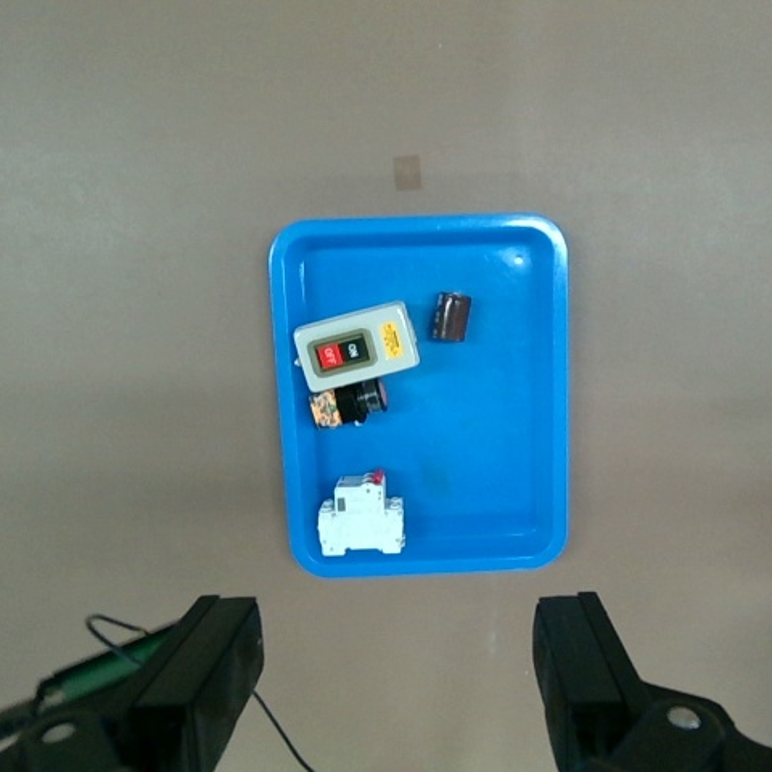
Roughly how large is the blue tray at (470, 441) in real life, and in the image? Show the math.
Actual span: about 33.1 cm
Edge pixels: (416, 218), (430, 573)
Apparent span = sqrt((430 - 416)^2 + (573 - 218)^2) = 355 px
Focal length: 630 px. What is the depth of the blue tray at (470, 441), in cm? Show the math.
Depth = focal length * actual span / apparent span = 630 * 33.1 / 355 = 58.7 cm
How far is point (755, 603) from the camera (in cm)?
64.9
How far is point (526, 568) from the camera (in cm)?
60.4
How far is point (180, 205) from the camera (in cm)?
56.3
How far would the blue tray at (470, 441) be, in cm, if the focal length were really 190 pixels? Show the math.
Depth = focal length * actual span / apparent span = 190 * 33.1 / 355 = 17.7 cm
